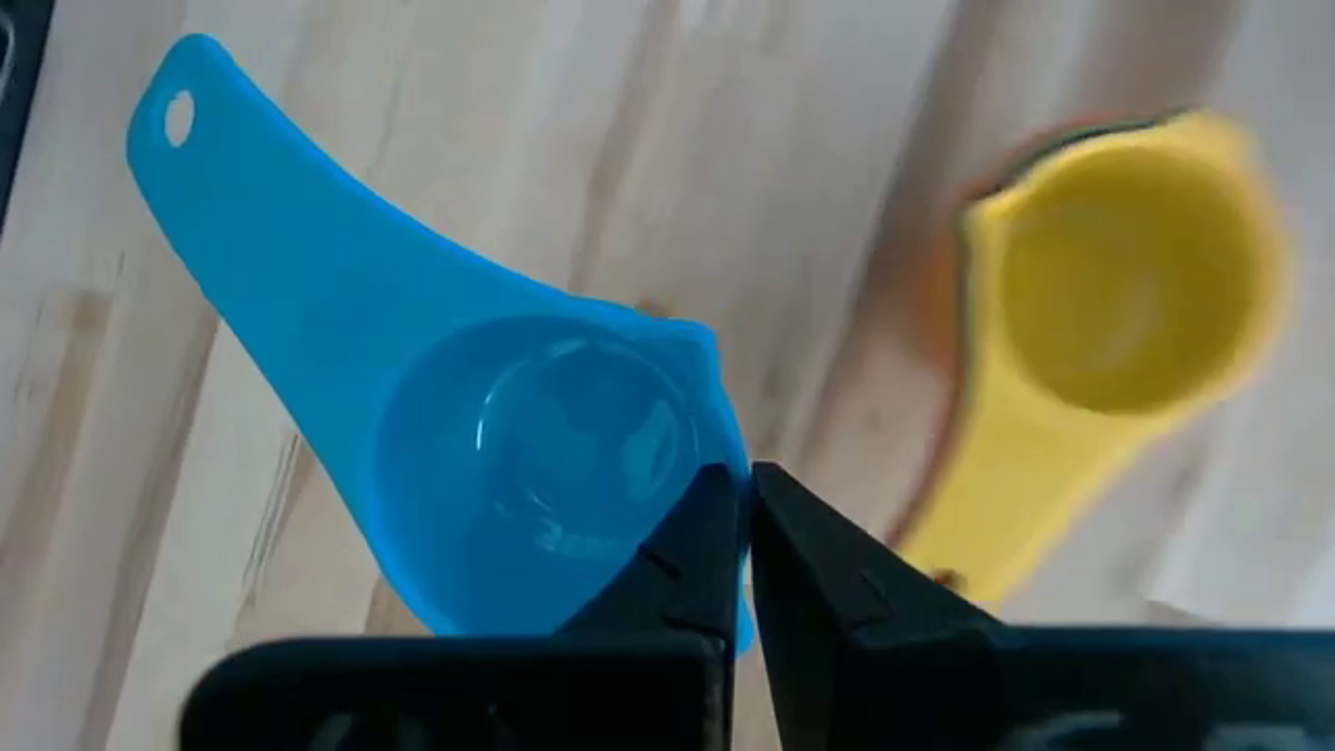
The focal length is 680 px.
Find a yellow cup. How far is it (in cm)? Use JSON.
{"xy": [1129, 293], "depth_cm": 19.4}
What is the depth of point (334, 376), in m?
0.102
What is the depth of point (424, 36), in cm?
24.7
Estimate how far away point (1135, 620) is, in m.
0.236
